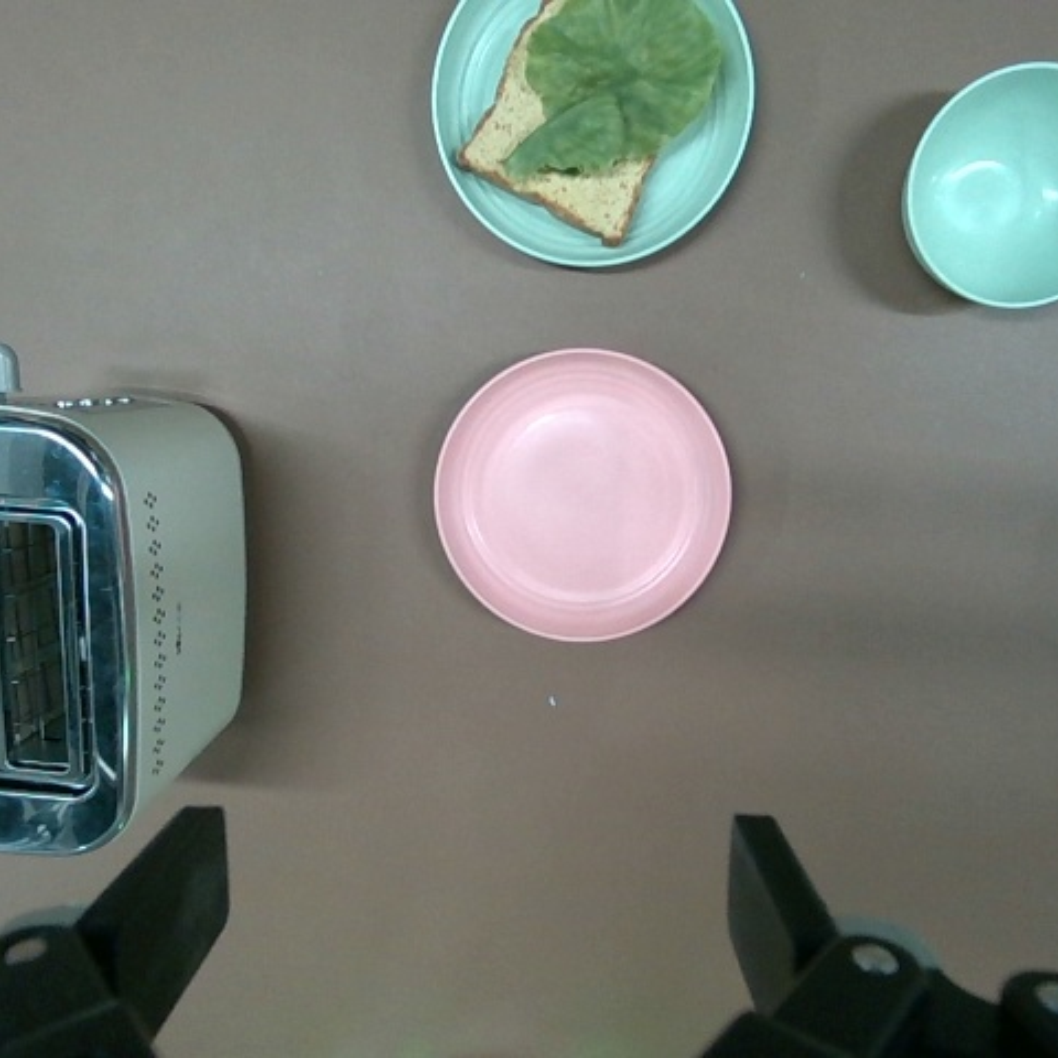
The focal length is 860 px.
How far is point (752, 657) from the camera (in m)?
0.611
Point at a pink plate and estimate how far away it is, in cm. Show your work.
Position in the image: (580, 497)
Edge pixels: (435, 494), (732, 494)
Size in pixels = 732 - 435 = 297 px
True size ≈ 20.2 cm
Depth = focal length · true size / size in pixels = 860 · 20.2 / 297 = 58.5 cm
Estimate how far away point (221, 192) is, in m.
0.568
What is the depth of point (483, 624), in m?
0.619
